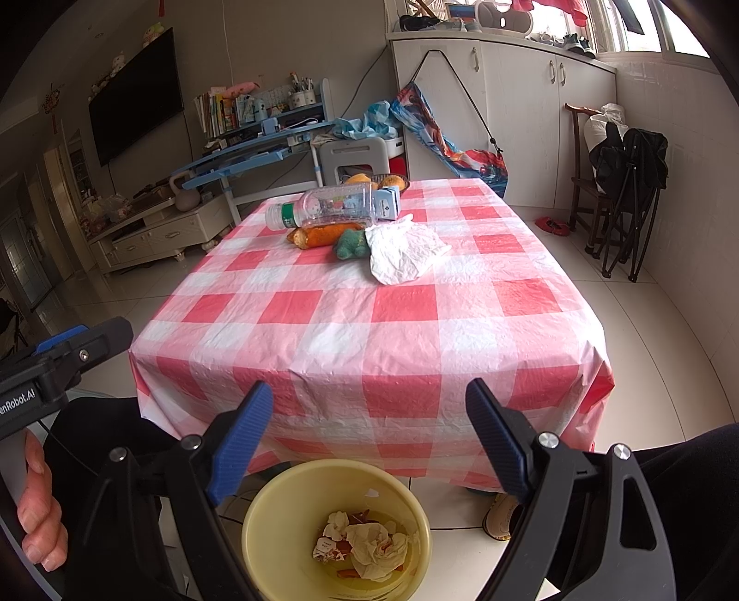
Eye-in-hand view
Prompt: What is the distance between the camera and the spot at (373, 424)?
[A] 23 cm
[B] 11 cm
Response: [A] 23 cm

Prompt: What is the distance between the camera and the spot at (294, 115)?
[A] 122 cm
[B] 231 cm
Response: [A] 122 cm

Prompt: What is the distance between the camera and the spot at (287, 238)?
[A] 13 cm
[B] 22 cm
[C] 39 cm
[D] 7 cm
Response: [C] 39 cm

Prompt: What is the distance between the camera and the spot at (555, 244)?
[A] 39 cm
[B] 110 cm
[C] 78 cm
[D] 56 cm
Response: [B] 110 cm

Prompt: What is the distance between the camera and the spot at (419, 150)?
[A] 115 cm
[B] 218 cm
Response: [A] 115 cm

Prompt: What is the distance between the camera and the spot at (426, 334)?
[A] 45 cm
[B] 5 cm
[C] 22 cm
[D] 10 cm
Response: [C] 22 cm

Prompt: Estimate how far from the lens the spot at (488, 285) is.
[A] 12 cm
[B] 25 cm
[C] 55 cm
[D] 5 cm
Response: [B] 25 cm

